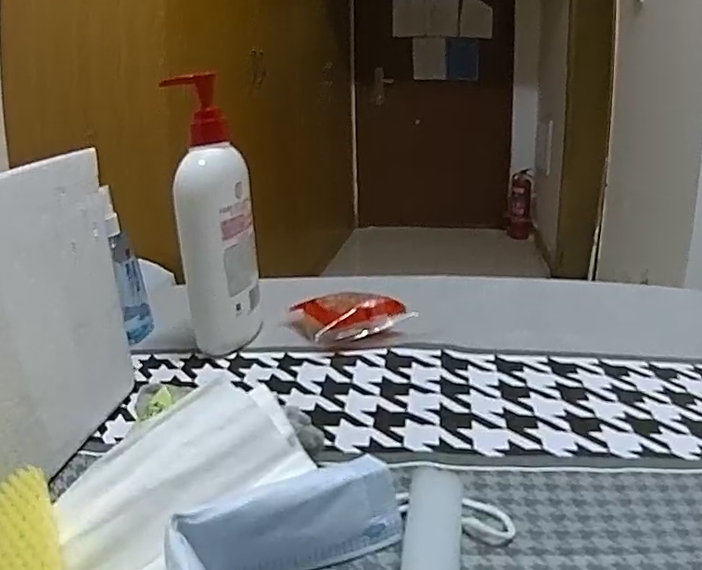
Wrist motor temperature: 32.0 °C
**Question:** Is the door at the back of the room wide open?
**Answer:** No, it's shut

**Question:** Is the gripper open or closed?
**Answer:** Can't tell from this view

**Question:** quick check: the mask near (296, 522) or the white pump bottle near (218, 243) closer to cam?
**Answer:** The mask is the nearer one.

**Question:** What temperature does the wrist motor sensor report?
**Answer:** 32.0 °C

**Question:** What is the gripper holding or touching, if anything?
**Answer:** No gripper can be clearly made out, so nothing is seen being held.

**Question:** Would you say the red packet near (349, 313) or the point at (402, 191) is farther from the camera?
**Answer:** Probably the point at (402, 191).

